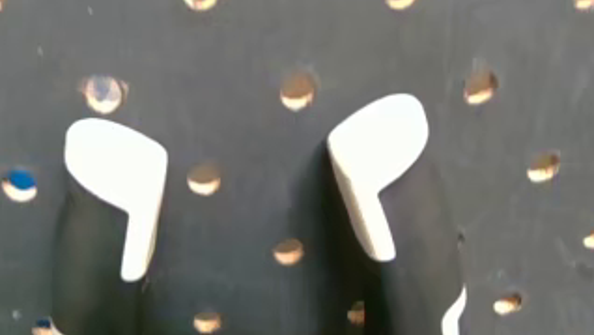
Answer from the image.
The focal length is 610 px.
the point at <395, 328> to the point at <348, 103> straight line (millimetres) ... 31
sensor-to-point at <240, 272> distance (millimetres) ... 93
estimated depth of the point at <535, 203> (millimetres) ... 99
straight-line distance the point at <221, 208> to the point at <535, 203> (millimetres) ... 50
